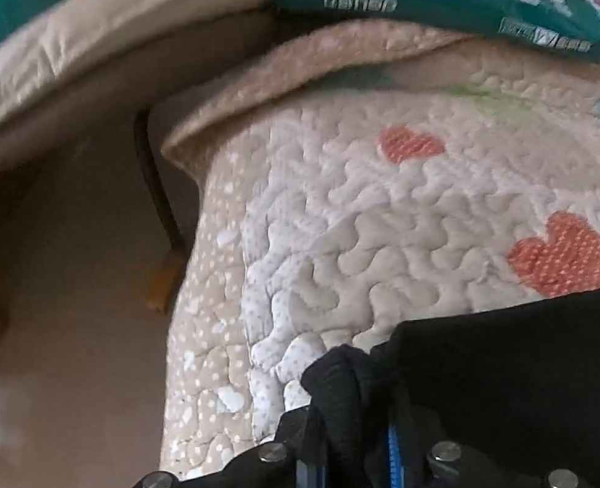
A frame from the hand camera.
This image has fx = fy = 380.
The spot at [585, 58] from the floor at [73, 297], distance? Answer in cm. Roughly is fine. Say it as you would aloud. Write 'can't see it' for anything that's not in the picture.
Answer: seventy-eight centimetres
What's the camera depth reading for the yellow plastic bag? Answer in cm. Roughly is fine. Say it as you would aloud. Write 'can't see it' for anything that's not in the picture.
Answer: can't see it
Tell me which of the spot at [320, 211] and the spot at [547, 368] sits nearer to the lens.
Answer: the spot at [547, 368]
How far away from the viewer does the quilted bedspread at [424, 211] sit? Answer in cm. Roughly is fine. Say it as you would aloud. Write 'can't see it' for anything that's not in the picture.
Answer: twenty centimetres
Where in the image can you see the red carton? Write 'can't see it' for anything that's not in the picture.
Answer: can't see it
